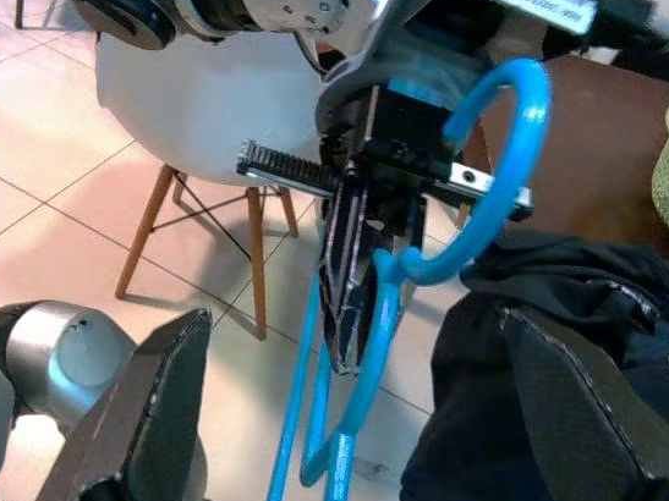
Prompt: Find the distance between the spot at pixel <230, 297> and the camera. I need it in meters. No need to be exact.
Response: 1.12 meters

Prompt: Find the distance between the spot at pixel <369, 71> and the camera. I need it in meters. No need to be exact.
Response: 0.18 meters

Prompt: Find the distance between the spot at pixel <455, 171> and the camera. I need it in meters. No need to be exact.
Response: 0.17 meters

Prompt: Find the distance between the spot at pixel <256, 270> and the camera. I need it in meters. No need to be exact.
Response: 1.01 meters

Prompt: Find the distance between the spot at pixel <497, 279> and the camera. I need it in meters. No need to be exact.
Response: 0.41 meters

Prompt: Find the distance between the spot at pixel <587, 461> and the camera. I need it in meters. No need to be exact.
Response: 0.08 meters

